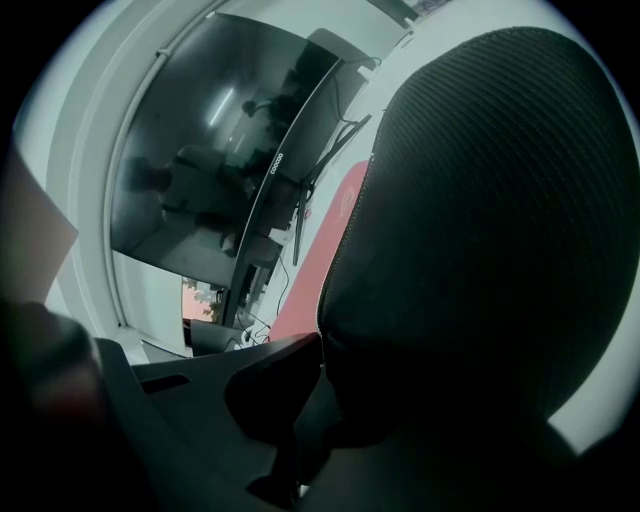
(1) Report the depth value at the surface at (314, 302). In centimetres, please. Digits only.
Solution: 18.6
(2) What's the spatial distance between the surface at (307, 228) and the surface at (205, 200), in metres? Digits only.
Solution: 0.215
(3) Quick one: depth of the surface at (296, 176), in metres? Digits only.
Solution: 0.355
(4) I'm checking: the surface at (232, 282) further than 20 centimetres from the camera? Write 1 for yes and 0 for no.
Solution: 1
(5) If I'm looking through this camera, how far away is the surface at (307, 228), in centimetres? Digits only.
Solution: 31.1
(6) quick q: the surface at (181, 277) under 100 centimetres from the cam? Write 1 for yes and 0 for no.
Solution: 1
